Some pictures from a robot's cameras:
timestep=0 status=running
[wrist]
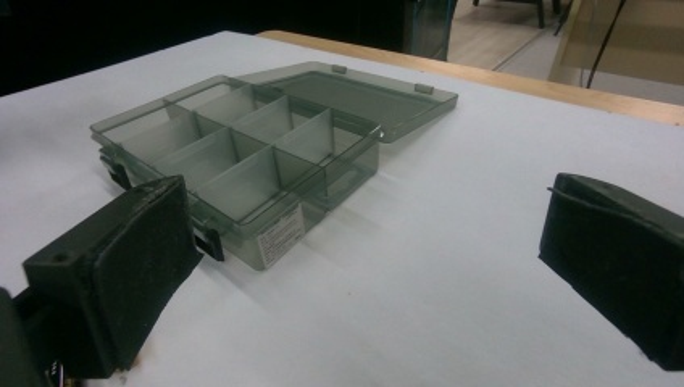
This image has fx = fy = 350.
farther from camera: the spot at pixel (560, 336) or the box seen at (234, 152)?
The box seen at (234, 152)
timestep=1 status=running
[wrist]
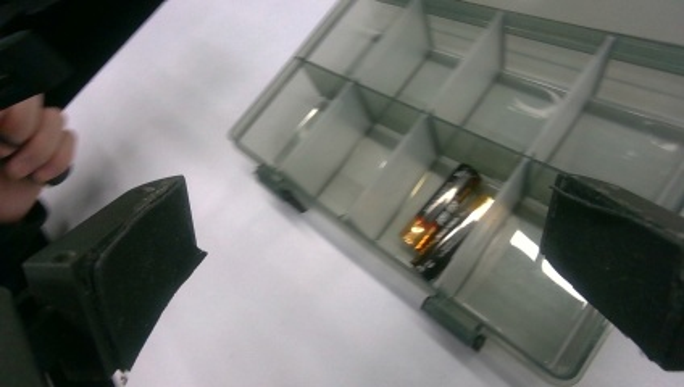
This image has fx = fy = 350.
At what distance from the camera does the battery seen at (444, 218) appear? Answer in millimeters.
Around 168 millimetres
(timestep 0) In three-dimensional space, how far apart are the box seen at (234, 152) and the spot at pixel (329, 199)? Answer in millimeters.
Around 95 millimetres
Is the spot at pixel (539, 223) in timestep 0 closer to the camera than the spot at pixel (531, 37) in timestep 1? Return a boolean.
False
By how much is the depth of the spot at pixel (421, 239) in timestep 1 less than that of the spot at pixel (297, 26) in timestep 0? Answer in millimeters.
970 millimetres
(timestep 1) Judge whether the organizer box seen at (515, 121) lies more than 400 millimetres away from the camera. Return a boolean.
False
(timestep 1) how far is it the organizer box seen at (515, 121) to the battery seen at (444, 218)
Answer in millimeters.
Around 70 millimetres
